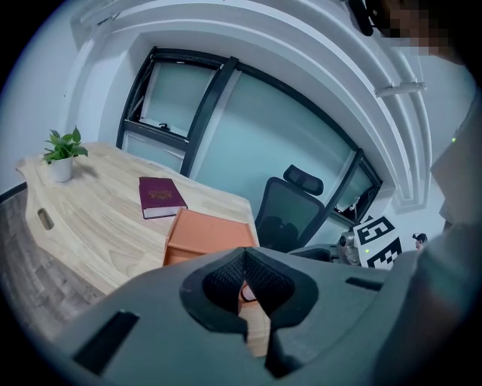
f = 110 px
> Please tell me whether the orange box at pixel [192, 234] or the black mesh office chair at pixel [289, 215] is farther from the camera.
black mesh office chair
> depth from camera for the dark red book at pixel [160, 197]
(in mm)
365
